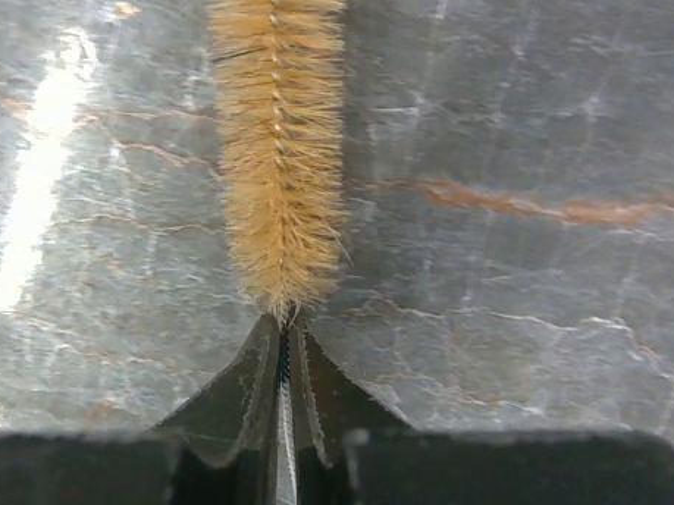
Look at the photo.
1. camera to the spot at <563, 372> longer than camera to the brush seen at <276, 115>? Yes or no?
Yes.
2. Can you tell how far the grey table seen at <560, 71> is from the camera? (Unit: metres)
0.132 m.
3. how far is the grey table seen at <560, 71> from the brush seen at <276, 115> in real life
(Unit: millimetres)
65 mm.
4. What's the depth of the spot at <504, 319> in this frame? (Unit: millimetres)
153 mm.
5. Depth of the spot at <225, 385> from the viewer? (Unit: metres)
0.095 m.
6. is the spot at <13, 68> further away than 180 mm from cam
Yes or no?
No.
